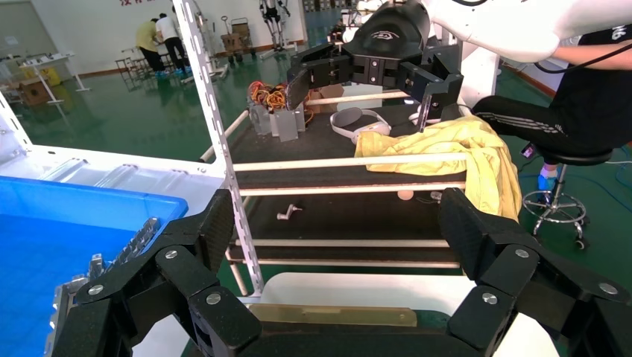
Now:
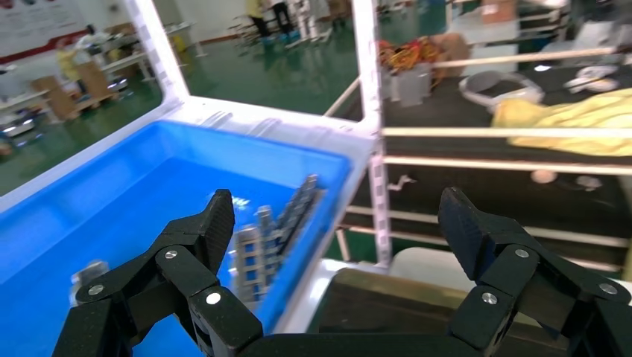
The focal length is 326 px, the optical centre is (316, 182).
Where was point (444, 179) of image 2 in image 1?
[328, 205]
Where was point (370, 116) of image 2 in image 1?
[219, 158]
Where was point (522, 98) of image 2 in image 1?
[375, 131]
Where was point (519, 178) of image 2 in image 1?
[388, 198]
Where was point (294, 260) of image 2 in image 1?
hidden
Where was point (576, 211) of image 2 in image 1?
[430, 221]
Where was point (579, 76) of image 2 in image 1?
[417, 110]
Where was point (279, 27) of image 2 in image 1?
[173, 61]
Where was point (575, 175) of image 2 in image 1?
[428, 192]
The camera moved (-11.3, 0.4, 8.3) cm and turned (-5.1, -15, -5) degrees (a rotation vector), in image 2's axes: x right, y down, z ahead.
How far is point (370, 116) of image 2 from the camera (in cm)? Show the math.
Same point in image 1: (219, 158)
Lens distortion: small
Without the rotation = (219, 158) rotated by (5.1, 15, 5) degrees = (310, 126)
Shift in x = 310 − 370 = -60 px
Pixels from centre = 310 − 316 = -6 px
Depth = (focal length × move right − pixels from centre × move ahead) ÷ shift = (326 × (-11.3) − (-6) × 8.3) ÷ (-60) = (-3683.8 − (-49.8)) ÷ (-60) = -3634 ÷ (-60) = 60.6 cm
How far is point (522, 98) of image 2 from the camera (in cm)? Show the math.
Same point in image 1: (375, 131)
Lens distortion: small
Without the rotation = (375, 131) rotated by (5.1, 15, 5) degrees = (478, 105)
Shift in x = 478 − 522 = -44 px
Pixels from centre = 478 − 316 = 162 px
Depth = (focal length × move right − pixels from centre × move ahead) ÷ shift = (326 × (-11.3) − 162 × 8.3) ÷ (-44) = (-3683.8 − 1344.6) ÷ (-44) = -5028.4 ÷ (-44) = 114.3 cm
